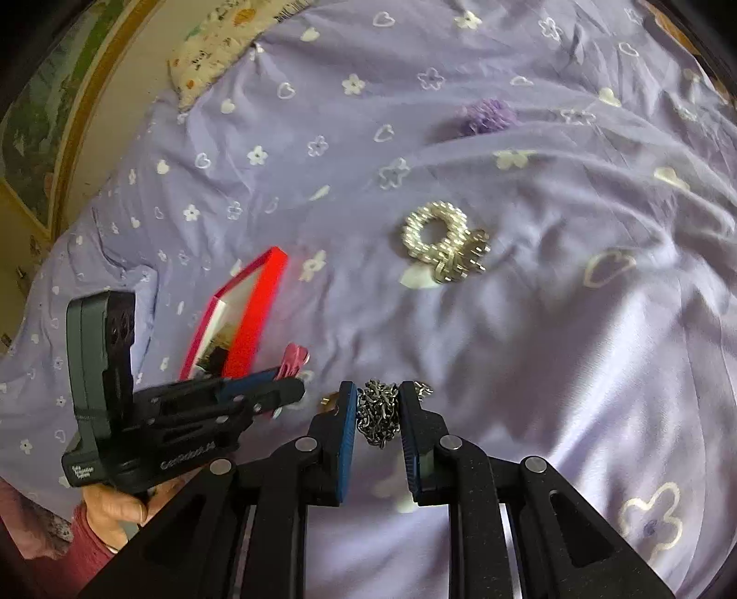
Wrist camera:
Depth estimate for the spot at (350, 308), please.
(1) 24.4 centimeters
(2) 11.9 centimeters
(3) 49.9 centimeters
(1) 24.4 centimeters
Which is nearer to the camera, would you say: the spot at (457, 480) or the spot at (247, 288)?
(1) the spot at (247, 288)
(2) the spot at (457, 480)
(2) the spot at (457, 480)
How long would a straight line from the spot at (247, 288) to the spot at (213, 274) be?
(1) 31.8 centimeters
(2) 10.8 centimeters
(3) 22.2 centimeters
(4) 15.5 centimeters
(3) 22.2 centimeters
Tell me the distance from the camera to the spot at (353, 99).
(1) 40.5 centimeters
(2) 18.6 centimeters
(1) 40.5 centimeters
